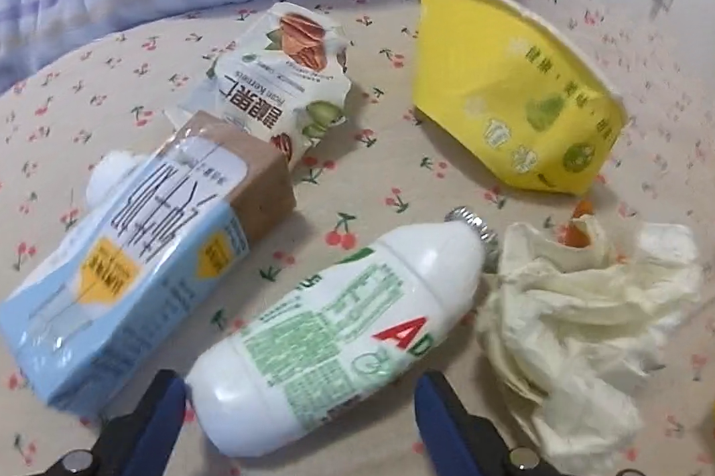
A grasp on the white bottle requires a jaw opening of about 43 mm.
Between the snack packet at (x=283, y=84) and the white bottle, the one more in the foreground is the white bottle.
Straight-line distance, the white bottle at (x=347, y=332) to the snack packet at (x=283, y=84): 119 mm.
